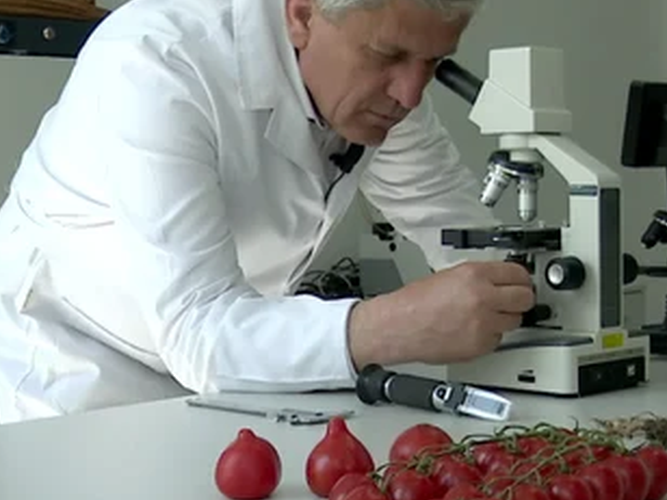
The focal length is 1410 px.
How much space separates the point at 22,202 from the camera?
6.78 feet

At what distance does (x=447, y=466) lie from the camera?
0.96 metres

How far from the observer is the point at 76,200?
1.91m

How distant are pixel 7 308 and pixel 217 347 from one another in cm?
47

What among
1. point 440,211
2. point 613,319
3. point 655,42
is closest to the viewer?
point 613,319

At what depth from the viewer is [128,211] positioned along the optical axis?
5.82 feet

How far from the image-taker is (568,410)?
1.48 metres

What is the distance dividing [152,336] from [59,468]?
572 millimetres

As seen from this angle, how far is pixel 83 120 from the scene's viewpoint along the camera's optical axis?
6.41ft

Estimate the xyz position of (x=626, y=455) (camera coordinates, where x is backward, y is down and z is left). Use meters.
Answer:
(-0.98, 0.14, -0.21)

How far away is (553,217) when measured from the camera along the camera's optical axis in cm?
426

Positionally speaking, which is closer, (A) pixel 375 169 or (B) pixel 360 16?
(B) pixel 360 16

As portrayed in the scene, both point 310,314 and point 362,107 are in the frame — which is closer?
point 310,314

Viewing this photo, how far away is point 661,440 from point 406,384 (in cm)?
33

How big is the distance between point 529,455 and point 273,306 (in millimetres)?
733

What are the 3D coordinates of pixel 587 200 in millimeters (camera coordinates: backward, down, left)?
(-1637, -58, -297)

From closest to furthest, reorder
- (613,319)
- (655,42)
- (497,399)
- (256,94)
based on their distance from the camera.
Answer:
(497,399), (613,319), (256,94), (655,42)

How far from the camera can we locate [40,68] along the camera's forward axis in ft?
8.75

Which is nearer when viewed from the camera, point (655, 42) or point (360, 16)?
point (360, 16)

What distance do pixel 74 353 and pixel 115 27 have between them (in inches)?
18.6

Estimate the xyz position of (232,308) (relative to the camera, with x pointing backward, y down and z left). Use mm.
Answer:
(-1688, 69, 117)

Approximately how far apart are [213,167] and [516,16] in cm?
269

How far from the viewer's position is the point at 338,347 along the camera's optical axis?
1.61 meters
